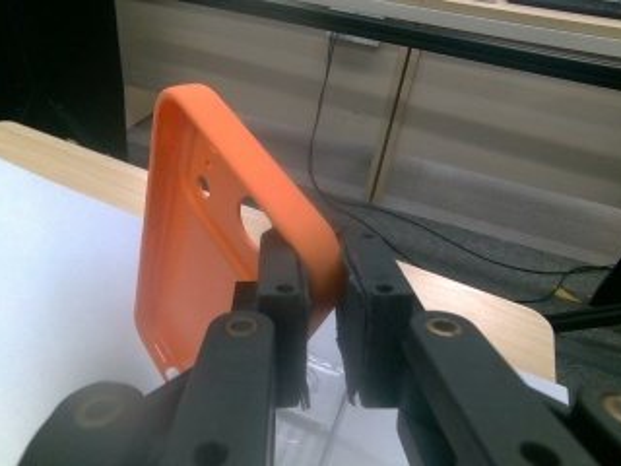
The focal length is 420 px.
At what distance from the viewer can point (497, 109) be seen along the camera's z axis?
131.3cm

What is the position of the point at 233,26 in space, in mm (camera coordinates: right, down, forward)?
(-259, -698, 1401)

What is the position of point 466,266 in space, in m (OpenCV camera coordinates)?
(0.546, 0.119, 1.526)

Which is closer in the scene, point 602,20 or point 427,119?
point 602,20

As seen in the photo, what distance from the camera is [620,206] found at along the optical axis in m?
1.377

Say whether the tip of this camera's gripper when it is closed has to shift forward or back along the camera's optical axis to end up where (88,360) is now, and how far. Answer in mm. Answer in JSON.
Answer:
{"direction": "forward", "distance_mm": 205}

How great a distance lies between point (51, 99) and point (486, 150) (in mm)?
1438

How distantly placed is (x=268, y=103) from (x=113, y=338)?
4.331ft

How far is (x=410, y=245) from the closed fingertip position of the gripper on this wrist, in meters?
1.504

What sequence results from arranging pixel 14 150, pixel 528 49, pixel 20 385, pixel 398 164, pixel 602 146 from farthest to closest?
pixel 398 164 → pixel 602 146 → pixel 528 49 → pixel 14 150 → pixel 20 385

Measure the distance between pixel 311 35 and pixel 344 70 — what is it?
151mm

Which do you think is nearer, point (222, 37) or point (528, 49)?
point (528, 49)

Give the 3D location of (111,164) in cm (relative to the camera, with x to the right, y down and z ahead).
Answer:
(-27.4, -9.5, 56.0)

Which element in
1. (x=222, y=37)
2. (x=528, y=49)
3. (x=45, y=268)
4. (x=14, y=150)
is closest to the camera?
(x=45, y=268)

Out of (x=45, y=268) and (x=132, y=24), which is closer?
(x=45, y=268)

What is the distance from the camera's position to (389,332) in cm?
6.8

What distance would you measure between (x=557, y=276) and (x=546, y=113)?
23.30 inches

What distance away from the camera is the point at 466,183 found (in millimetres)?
1558

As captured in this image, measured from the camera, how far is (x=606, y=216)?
1.477m

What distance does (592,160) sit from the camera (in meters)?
1.316

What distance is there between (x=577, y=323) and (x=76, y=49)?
1658 mm

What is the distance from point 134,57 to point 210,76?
1.107 ft

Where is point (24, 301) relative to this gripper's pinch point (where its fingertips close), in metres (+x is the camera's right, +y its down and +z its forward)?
(-0.252, 0.054, 0.238)

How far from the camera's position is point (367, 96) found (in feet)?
4.630

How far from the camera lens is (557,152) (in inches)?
52.54

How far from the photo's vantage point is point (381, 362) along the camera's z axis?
0.071 meters

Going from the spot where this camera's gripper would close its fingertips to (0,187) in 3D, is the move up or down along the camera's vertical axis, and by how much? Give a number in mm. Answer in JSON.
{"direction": "up", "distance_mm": 59}
